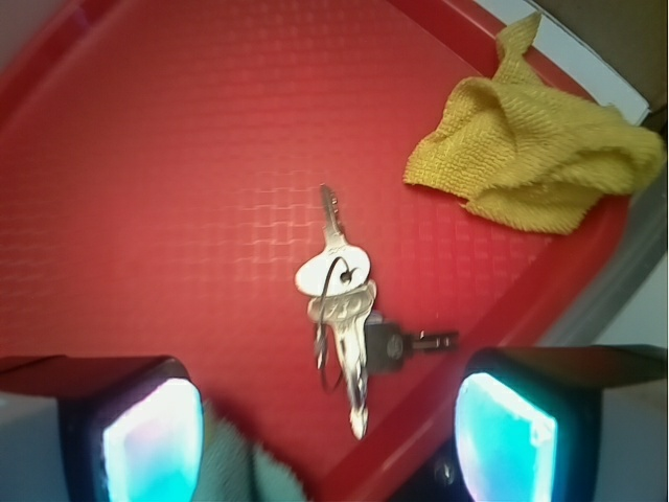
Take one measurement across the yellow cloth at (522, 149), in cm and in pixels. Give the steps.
Actual size ≈ 7.6 cm
Endpoints: (458, 84), (585, 213)
Size in pixels = √((585 - 458)² + (213 - 84)²) = 181 px
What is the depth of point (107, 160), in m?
0.181
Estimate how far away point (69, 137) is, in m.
0.185
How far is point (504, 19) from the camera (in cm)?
17.4
